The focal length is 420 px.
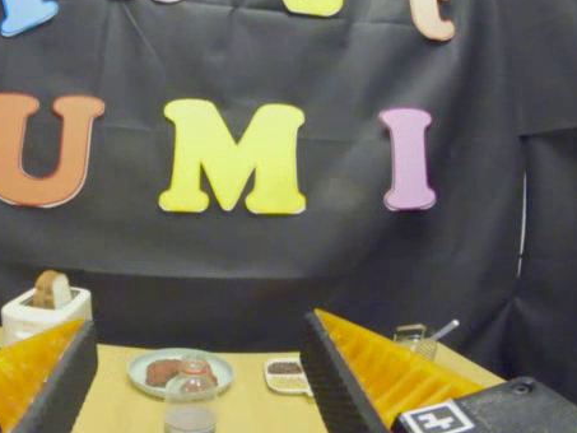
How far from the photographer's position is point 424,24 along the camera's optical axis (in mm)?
1118

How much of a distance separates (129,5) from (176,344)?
96.3 centimetres

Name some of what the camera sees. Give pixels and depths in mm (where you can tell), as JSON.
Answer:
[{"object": "white toaster", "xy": [47, 313], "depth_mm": 579}, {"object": "small rectangular dish", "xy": [285, 377], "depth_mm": 744}, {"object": "glass", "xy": [415, 341]}, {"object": "pale plate", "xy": [178, 373]}]

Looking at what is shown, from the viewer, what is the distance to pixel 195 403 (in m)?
0.396

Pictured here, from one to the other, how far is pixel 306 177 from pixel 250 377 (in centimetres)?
53.3

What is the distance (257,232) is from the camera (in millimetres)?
952

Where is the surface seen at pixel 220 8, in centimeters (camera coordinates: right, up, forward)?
(-15.4, 61.6, 94.6)

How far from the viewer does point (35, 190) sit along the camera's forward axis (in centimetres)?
79.1

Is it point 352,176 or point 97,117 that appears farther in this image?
point 352,176

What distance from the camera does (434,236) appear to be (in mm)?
1108

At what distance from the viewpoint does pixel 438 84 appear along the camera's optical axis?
110.3 cm

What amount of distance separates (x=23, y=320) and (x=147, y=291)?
0.341 metres

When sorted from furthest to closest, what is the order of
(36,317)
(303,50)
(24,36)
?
(303,50), (24,36), (36,317)

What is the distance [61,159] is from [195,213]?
1.089ft

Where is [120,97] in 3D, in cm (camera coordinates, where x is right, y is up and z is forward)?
(-38.0, 31.1, 86.2)

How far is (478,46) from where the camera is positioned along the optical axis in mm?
1161

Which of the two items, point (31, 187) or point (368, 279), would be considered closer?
point (31, 187)

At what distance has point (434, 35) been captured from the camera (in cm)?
112.5
